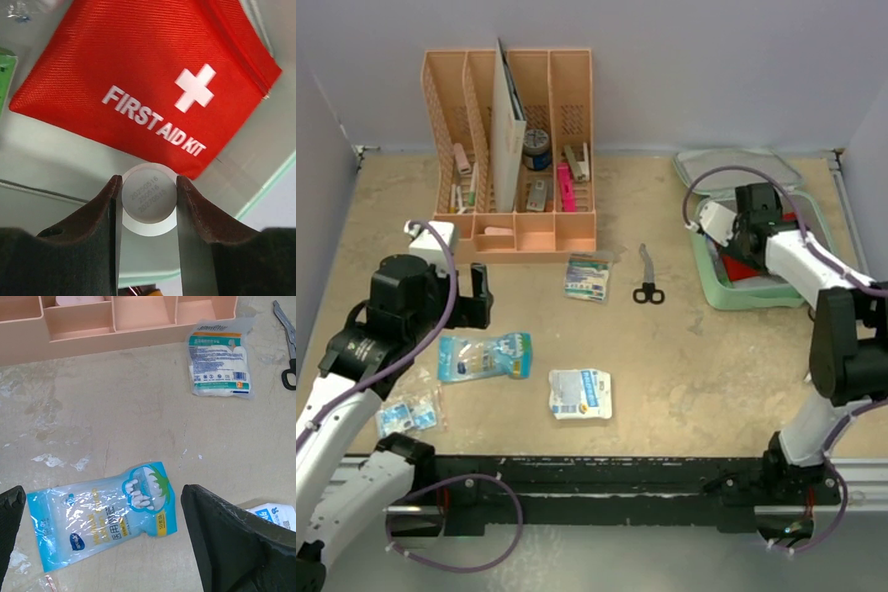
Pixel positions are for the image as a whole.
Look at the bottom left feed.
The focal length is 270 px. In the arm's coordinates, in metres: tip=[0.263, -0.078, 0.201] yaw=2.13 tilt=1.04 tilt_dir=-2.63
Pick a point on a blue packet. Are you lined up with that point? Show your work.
Blue packet: pixel (101, 521)
Going straight down, the gripper lands at: (100, 496)
Offset right in the picture ≈ 0.001 m
Offset up in the picture ≈ -0.029 m
Picture right, in the arm's axes = (cos(yaw), sin(yaw)) = (cos(2.13), sin(2.13)) = (-0.531, 0.848)
Picture up, in the arm's axes = (-sin(yaw), cos(yaw)) = (-0.848, -0.531)
Move = offset right × picture right + offset up × picture up = 0.001 × (-0.531, 0.848) + (-0.029) × (-0.848, -0.531) = (0.024, 0.016) m
Goal = tip + move = (0.263, -0.078) + (0.024, 0.016) = (0.287, -0.062) m
Distance to move = √(0.024² + 0.016²) = 0.029 m
Lined up (within 0.02 m)? 0.029 ≥ 0.02, so no
